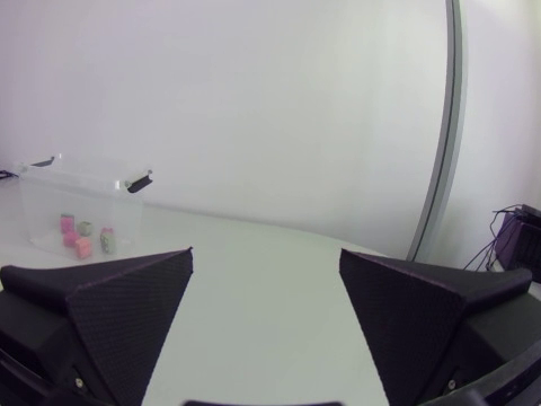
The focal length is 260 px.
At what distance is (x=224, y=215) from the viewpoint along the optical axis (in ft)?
2.691

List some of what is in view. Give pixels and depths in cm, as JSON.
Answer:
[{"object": "container", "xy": [77, 179], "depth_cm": 32.5}]

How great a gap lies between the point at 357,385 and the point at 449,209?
3.106ft

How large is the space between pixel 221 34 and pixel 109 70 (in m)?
0.392

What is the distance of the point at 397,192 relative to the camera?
33.77 inches

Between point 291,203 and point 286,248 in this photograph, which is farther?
point 291,203

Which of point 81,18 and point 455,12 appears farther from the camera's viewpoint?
point 81,18

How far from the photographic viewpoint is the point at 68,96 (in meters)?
0.643

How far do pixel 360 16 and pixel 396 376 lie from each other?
3.141 ft

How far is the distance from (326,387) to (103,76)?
3.237ft

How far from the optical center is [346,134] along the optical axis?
78.3cm

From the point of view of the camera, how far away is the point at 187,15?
0.623 m

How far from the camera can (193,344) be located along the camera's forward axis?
0.980ft

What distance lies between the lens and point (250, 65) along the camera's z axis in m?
0.696

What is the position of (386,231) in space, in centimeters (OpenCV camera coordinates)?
(43.5, 11.2, 89.7)

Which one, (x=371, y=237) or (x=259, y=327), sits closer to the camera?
(x=259, y=327)

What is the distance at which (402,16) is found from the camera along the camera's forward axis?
670 mm

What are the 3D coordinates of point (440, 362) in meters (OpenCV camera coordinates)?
(0.040, 0.039, 0.042)
